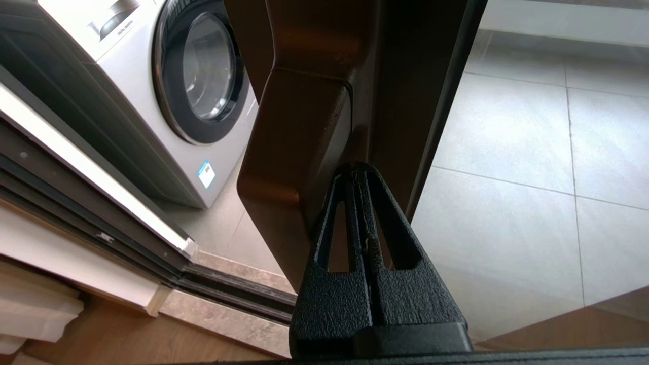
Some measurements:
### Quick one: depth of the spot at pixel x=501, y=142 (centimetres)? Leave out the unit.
134.3

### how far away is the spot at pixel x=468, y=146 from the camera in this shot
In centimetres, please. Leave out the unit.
134.8

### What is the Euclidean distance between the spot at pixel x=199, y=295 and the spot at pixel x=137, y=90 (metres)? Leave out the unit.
0.680

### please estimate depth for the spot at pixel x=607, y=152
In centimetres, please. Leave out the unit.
127.7

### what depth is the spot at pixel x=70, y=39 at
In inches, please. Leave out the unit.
25.4

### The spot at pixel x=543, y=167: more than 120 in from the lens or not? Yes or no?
no

